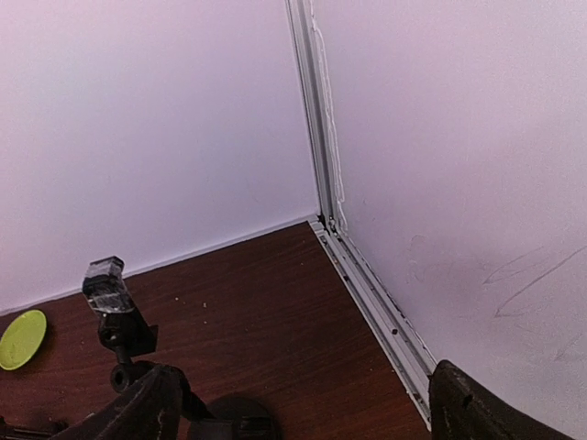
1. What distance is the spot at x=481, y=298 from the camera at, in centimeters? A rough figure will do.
25cm
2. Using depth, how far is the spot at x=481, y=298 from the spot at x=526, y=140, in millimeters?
158mm
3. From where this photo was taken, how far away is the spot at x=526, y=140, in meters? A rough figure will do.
0.16m
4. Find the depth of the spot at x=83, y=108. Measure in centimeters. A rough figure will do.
40cm
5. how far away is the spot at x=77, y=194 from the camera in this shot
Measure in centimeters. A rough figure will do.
47cm
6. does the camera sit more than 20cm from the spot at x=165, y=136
yes
